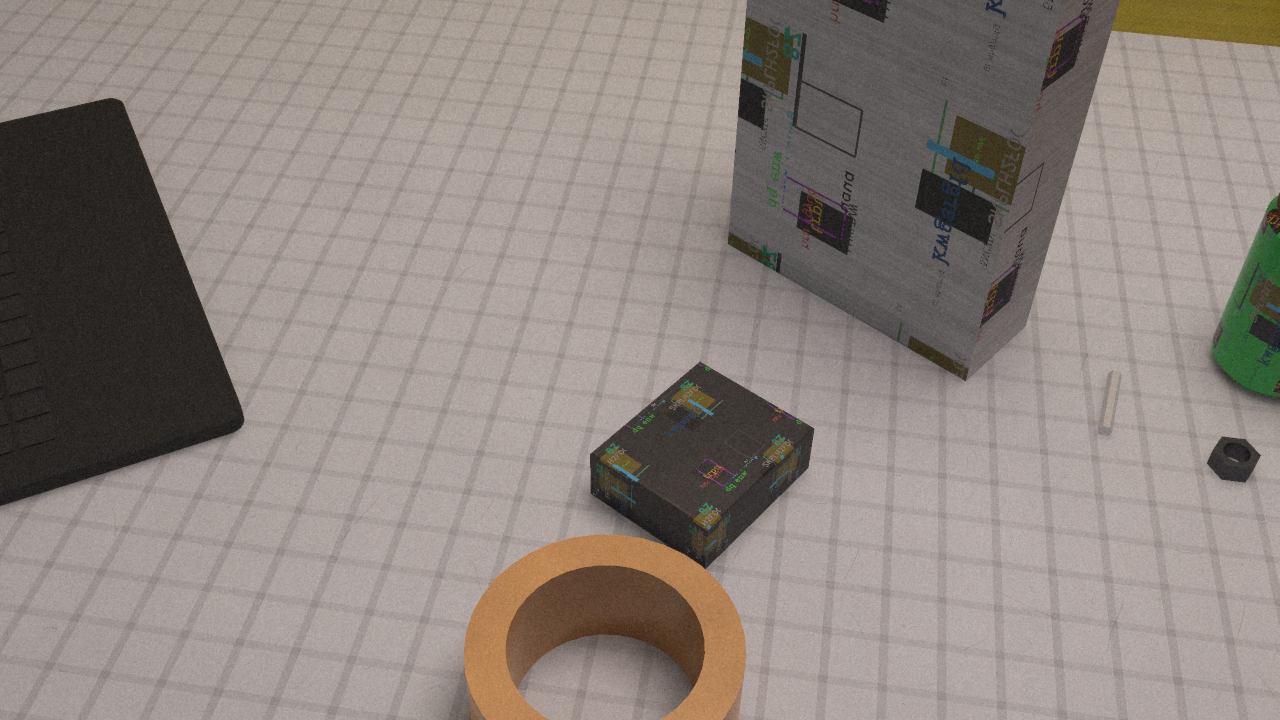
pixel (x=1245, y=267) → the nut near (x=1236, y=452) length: 9.2 cm
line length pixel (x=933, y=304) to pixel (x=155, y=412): 38.4 cm
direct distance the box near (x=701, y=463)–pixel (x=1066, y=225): 30.8 cm
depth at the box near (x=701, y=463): 61.1 cm
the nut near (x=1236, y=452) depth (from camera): 65.5 cm
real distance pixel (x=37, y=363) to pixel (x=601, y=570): 32.1 cm
